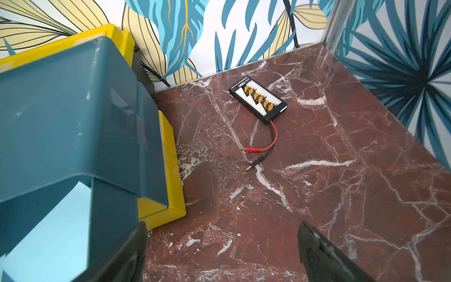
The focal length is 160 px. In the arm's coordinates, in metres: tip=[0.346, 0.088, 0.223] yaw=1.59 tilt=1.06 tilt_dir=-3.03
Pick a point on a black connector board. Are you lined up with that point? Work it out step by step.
Black connector board: pixel (259, 97)
Where the gripper would land if it went straight down: (243, 245)
Error right in the image ≈ 0.062 m
Error up in the image ≈ 0.293 m
Image right, in the arm's axes = (cos(yaw), sin(yaw)) = (cos(1.59), sin(1.59)) = (-0.019, 1.000)
Image up, in the arm's axes = (-sin(yaw), cos(yaw)) = (-1.000, -0.019)
Move = error right * image right + error up * image up = 0.062 * (-0.019, 1.000) + 0.293 * (-1.000, -0.019) = (-0.294, 0.056) m
New position = tip + move = (0.346, 0.088) + (-0.294, 0.056) = (0.052, 0.144) m
Length of the move = sqrt((-0.294)^2 + 0.056^2) = 0.299 m
Lined up (within 0.02 m)? 0.299 >= 0.02, so no
